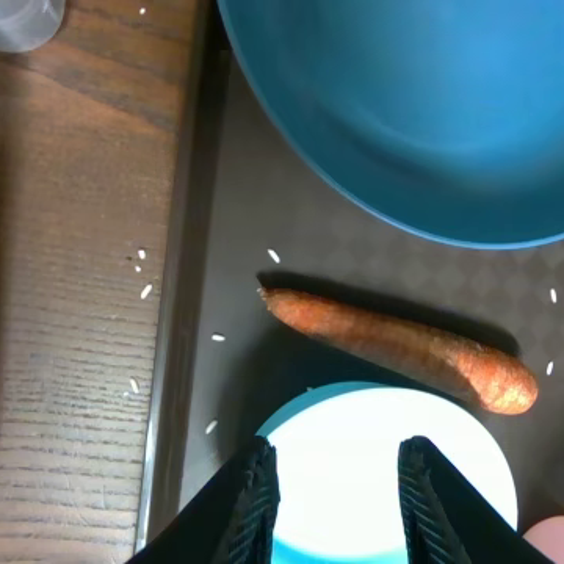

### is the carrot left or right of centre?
right

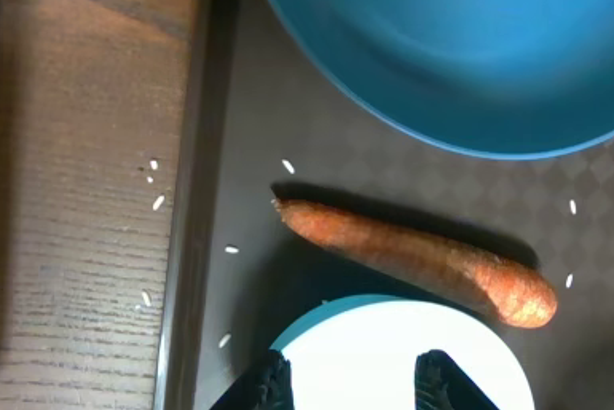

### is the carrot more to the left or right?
right

